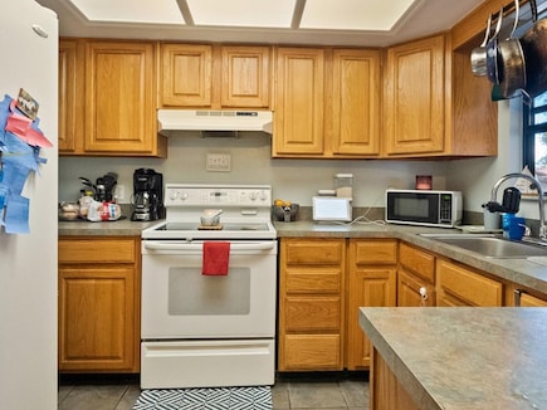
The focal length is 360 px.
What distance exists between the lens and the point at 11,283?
107 centimetres

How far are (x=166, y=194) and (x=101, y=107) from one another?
28.3 inches

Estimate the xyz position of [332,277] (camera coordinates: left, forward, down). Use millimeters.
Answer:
(-363, 2220, 440)

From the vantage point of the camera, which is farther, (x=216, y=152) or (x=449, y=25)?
(x=216, y=152)

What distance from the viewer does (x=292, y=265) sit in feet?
7.23

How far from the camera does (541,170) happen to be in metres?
2.09

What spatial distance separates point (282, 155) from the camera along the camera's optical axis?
2.55 m

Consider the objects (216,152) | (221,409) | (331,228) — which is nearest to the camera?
(221,409)

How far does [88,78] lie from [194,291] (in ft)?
5.19

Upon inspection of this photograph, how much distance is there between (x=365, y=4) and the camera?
1.98 m

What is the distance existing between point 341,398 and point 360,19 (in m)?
2.21

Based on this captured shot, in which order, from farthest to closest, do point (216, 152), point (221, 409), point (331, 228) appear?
point (216, 152) → point (331, 228) → point (221, 409)

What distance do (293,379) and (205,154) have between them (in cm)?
169

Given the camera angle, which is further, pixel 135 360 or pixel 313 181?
pixel 313 181

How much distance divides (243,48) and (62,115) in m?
1.29

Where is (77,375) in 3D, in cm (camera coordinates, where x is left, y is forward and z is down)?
(118, 223, 102)

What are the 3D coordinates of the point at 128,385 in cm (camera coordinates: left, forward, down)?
(86, 220, 107)

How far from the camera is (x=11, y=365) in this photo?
108 cm

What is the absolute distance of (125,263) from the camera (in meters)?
2.15

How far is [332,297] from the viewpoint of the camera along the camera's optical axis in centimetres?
223

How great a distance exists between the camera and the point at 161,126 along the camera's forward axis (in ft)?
7.97

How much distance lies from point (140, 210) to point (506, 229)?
2246 millimetres

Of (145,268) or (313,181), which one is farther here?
(313,181)
